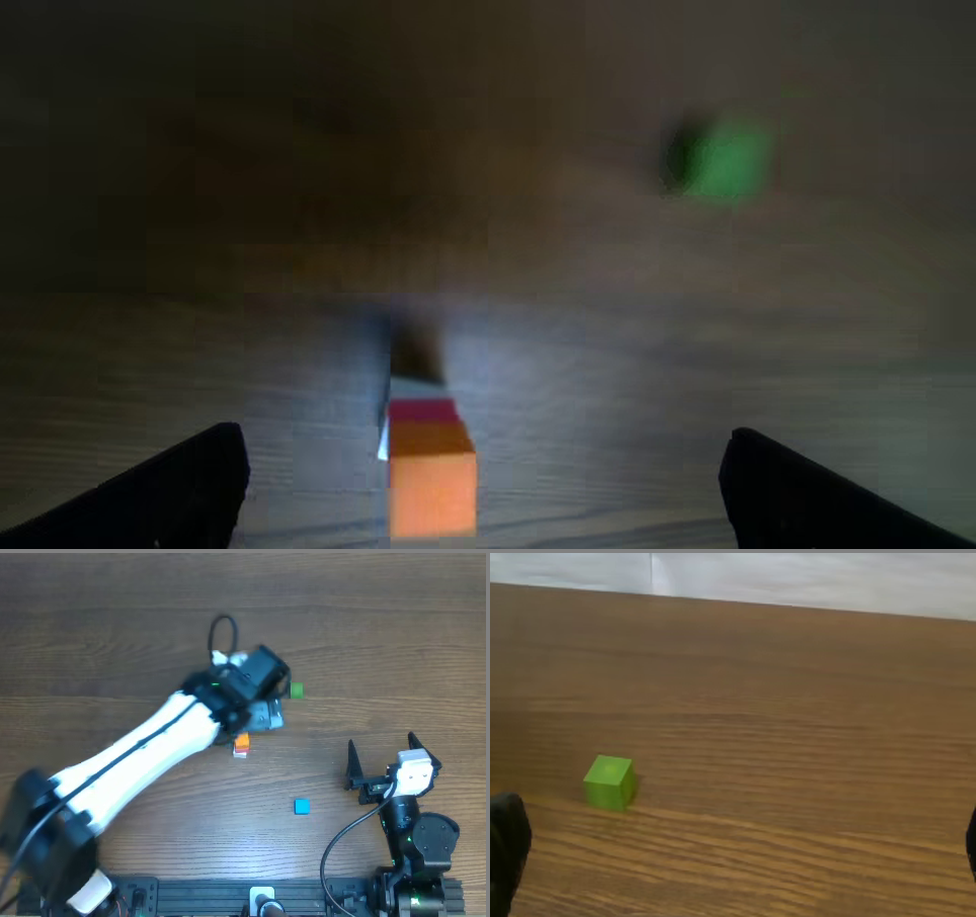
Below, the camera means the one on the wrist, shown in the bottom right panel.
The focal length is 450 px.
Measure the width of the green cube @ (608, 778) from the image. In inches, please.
1.4 inches
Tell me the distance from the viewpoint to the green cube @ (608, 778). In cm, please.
30.6 centimetres
